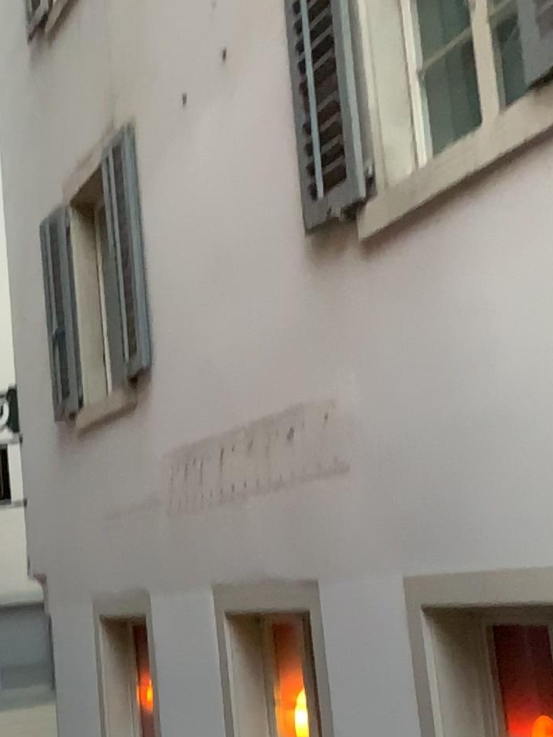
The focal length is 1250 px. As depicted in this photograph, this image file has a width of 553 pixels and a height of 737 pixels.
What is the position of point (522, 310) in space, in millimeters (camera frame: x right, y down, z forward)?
(813, -192, 4165)

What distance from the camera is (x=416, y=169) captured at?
15.6 feet

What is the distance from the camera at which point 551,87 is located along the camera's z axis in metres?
4.00

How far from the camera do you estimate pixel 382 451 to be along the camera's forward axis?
4907mm

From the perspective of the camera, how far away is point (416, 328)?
4710 mm

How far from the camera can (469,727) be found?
186 inches

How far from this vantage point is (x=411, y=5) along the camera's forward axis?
4944 millimetres

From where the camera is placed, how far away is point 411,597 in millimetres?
4837

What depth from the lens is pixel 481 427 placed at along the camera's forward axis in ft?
14.4

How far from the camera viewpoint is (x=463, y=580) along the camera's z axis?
179 inches
